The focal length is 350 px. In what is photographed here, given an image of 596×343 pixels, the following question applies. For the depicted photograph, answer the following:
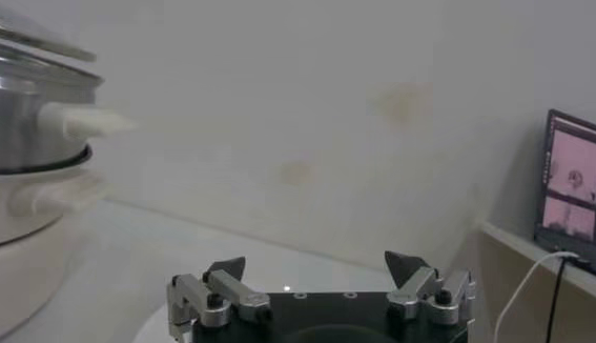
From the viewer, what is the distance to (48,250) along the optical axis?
29.1 cm

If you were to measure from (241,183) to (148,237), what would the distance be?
0.619ft

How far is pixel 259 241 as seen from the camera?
0.647 meters

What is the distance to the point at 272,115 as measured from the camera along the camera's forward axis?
25.00 inches

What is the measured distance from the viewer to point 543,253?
1.849 feet

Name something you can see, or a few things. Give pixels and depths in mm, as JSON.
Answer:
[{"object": "monitor", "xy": [588, 193], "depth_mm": 641}]

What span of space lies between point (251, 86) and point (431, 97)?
1.108 ft

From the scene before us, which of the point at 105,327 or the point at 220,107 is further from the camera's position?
the point at 220,107

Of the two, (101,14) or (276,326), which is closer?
(276,326)

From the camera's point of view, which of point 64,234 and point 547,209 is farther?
point 547,209

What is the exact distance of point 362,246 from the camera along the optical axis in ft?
2.276

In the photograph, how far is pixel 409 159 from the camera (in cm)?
67.3

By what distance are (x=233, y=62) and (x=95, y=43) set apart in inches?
9.07

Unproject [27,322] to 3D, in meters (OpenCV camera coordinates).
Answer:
(-0.242, 0.135, 0.306)

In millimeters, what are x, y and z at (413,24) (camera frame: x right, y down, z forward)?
(210, -266, 632)

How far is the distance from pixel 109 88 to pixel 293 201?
1.246 feet

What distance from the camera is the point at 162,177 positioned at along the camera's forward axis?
2.074 feet

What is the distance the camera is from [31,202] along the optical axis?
0.244 meters
